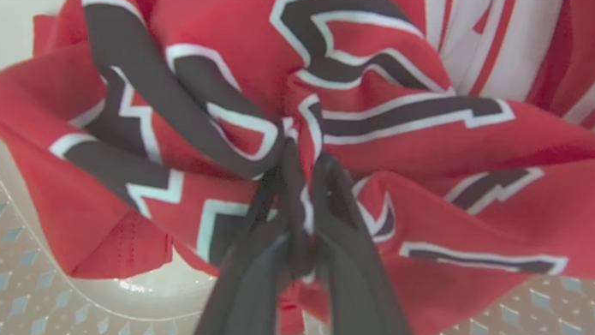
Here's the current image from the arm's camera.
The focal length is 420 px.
The distance from the camera to the spot at <85, 314> comes out to 18.9 cm.
The direct distance between the spot at <85, 314> and the spot at <559, 325> works out to 18.9 cm.
The camera depth at the spot at <50, 292> is 18.0 cm.
